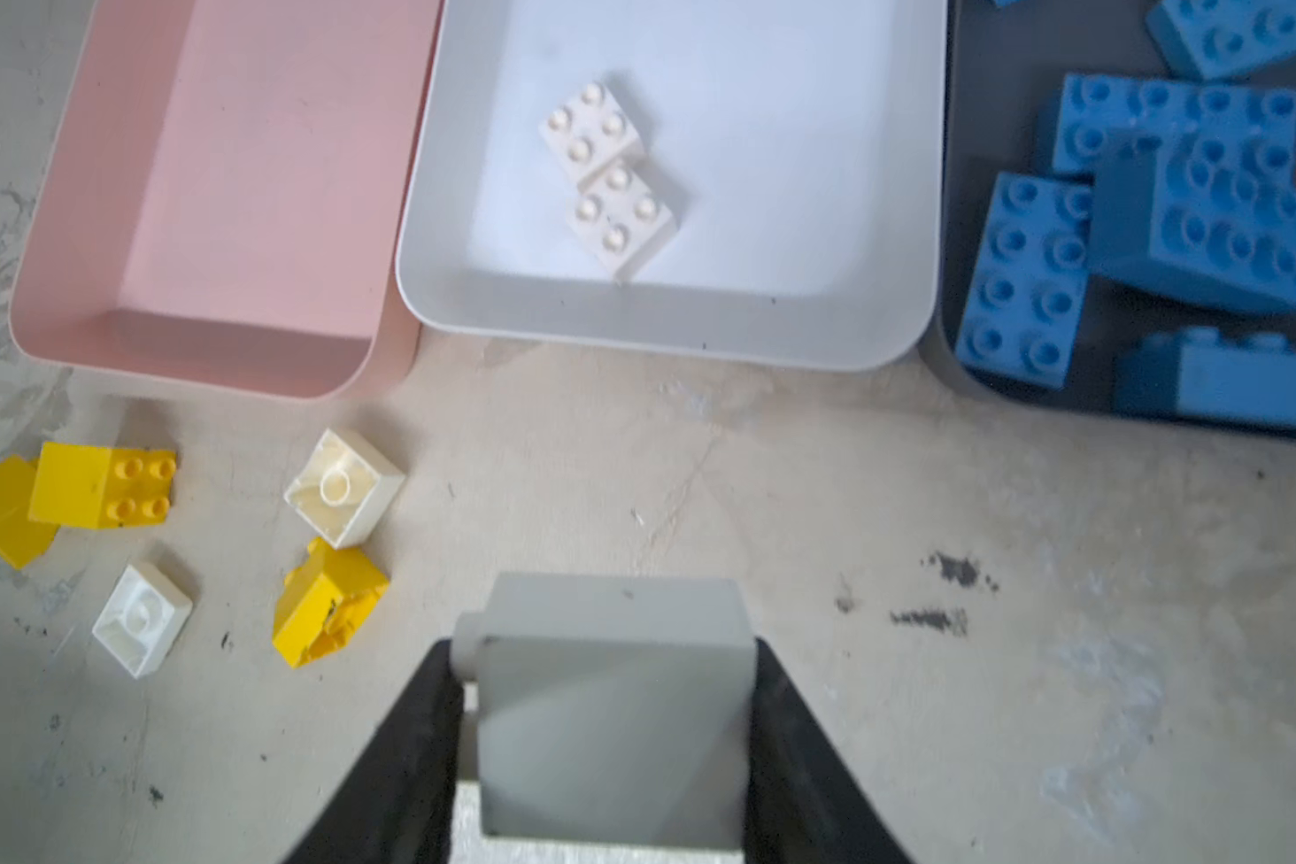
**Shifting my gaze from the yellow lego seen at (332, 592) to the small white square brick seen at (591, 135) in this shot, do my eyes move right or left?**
right

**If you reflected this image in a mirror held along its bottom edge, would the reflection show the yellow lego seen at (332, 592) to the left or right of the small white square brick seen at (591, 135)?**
left

